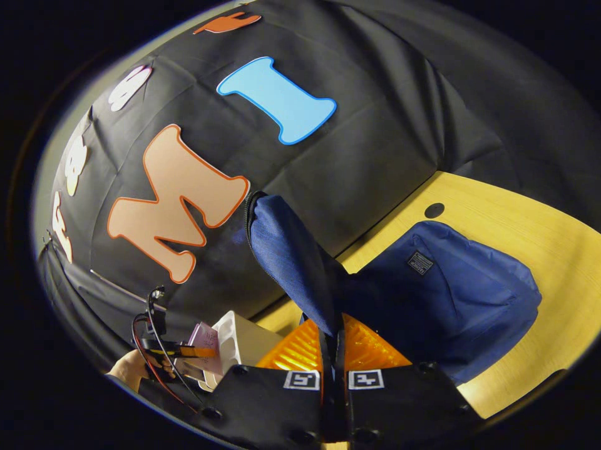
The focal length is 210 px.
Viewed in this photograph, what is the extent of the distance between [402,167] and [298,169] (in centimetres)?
24.6

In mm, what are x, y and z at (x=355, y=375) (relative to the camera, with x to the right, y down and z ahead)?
(20, 72, 60)

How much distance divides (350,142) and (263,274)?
39.6 centimetres

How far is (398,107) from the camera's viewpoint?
341mm

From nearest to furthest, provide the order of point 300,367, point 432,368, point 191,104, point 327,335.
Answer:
point 432,368, point 300,367, point 327,335, point 191,104

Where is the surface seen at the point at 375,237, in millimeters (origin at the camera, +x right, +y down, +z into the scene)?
(181, 34, 462)

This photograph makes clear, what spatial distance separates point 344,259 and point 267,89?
1.598 feet

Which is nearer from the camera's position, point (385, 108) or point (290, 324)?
point (385, 108)

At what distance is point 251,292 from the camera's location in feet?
1.614

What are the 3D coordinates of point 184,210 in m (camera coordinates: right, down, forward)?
(-0.243, -0.034, 0.368)

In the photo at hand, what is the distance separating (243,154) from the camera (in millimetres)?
363

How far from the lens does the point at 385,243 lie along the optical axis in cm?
42.8

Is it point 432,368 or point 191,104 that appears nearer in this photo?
point 432,368

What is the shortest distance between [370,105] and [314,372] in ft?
1.576

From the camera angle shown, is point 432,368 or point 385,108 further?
point 385,108

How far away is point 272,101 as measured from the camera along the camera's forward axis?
0.335 meters

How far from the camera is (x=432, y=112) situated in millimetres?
331

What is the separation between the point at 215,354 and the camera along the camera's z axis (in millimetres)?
319

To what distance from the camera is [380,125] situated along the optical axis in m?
0.362

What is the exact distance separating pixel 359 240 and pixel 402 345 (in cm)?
33.0

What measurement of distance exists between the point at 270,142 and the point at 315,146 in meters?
0.090

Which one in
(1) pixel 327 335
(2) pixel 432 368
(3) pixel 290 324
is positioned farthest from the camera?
(3) pixel 290 324

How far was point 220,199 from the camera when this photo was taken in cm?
37.9
